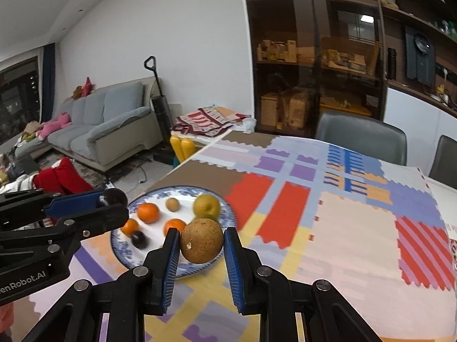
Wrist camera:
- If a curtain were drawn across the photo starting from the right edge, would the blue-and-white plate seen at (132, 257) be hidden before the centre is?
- No
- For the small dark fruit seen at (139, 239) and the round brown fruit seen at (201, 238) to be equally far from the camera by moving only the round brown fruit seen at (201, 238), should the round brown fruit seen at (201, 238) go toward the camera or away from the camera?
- Away from the camera
